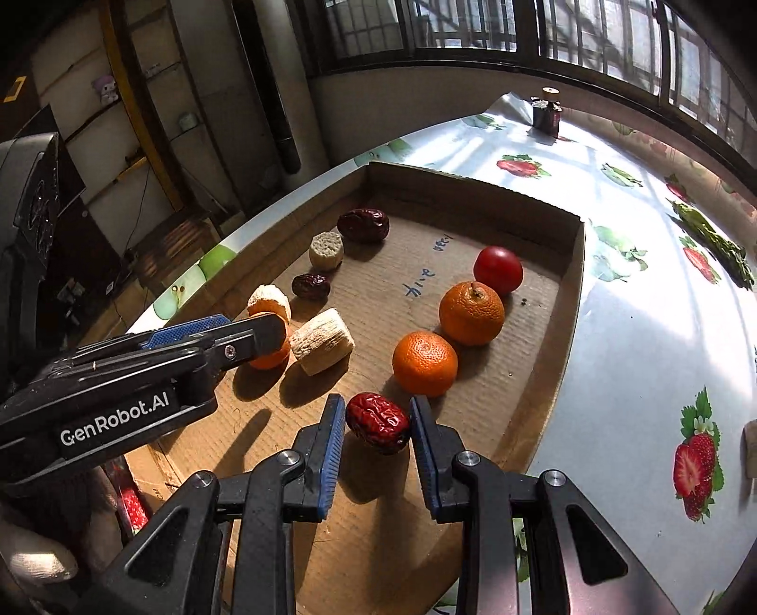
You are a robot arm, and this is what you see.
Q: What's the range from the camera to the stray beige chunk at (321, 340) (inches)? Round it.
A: About 6 in from the camera.
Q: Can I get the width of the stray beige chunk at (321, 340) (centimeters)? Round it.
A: Around 3 cm, I'd say.
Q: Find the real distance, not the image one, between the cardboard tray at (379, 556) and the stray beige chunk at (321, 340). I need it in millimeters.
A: It comes to 108 mm.
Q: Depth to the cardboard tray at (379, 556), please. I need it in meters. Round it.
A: I'd estimate 0.10 m.
